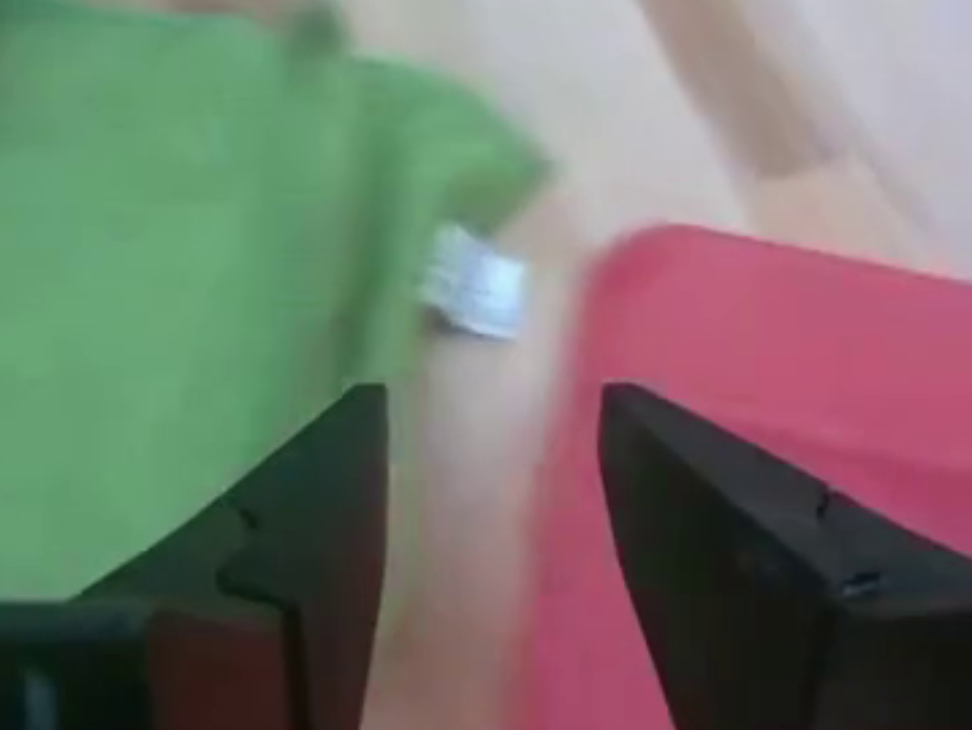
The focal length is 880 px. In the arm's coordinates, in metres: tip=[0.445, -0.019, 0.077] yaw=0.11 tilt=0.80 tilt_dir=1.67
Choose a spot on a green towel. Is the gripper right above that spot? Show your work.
Green towel: pixel (145, 191)
Spot straight below the gripper: (452, 527)
Error right in the picture ~ -0.076 m
Error up in the picture ~ 0.083 m
Picture right, in the arm's axes = (cos(yaw), sin(yaw)) = (cos(0.11), sin(0.11)) = (0.994, 0.110)
Picture up, in the arm's axes = (-sin(yaw), cos(yaw)) = (-0.110, 0.994)
Move = error right * picture right + error up * picture up = -0.076 * (0.994, 0.110) + 0.083 * (-0.110, 0.994) = (-0.085, 0.074) m
Goal = tip + move = (0.445, -0.019) + (-0.085, 0.074) = (0.360, 0.055) m
Length of the move = sqrt((-0.085)**2 + 0.074**2) = 0.113 m
Lined up (within 0.02 m)? 0.113 >= 0.02, so no
